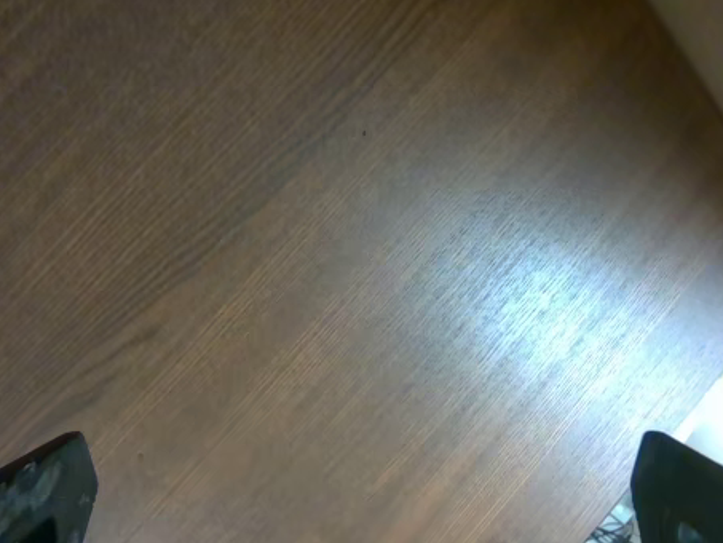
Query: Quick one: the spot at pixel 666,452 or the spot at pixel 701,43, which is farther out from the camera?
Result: The spot at pixel 701,43.
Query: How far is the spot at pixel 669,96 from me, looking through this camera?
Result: Approx. 0.368 meters.
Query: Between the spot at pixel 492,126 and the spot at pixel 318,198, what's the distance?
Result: Approx. 0.124 meters.
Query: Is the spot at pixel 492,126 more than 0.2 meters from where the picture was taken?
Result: Yes.
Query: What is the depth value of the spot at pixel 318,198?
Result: Approx. 0.316 meters.
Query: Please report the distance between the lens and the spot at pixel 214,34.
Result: Approx. 0.283 meters.
